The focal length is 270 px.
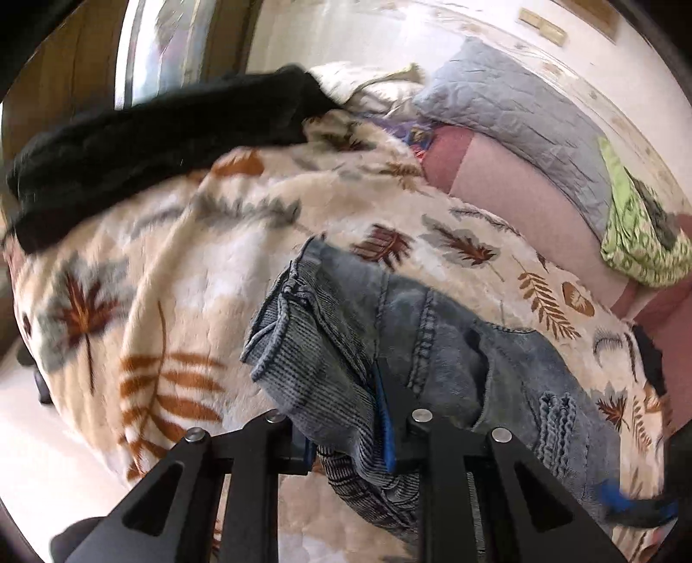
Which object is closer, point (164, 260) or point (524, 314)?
point (164, 260)

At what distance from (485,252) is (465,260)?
0.07m

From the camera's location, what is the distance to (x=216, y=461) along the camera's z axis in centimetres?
6.2

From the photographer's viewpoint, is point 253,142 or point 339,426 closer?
point 339,426

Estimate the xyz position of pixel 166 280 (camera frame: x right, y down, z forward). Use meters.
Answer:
(-0.138, -0.014, 0.173)

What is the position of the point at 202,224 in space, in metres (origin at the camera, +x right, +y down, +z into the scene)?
(-0.142, -0.074, 0.231)

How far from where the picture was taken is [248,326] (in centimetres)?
17.6

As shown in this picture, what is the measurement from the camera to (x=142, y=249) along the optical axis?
18.9 centimetres

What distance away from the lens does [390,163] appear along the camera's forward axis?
465mm

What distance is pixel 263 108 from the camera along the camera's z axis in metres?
0.35

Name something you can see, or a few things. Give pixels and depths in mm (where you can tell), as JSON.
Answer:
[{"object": "pink sheet", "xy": [510, 195], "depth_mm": 496}, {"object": "black garment", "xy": [152, 143], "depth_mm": 236}, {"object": "cream leaf-print blanket", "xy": [182, 269], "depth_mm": 189}, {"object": "grey quilted pillow", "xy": [519, 117], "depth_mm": 392}, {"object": "green patterned cloth", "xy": [636, 243]}]

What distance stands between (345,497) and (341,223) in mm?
263

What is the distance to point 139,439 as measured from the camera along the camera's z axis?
101mm

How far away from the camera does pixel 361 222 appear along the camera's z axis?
0.31 metres

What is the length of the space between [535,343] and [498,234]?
275 millimetres

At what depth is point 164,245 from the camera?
0.18 m

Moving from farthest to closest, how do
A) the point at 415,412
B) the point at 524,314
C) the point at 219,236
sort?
the point at 524,314 → the point at 219,236 → the point at 415,412

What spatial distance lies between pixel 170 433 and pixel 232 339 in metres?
0.07
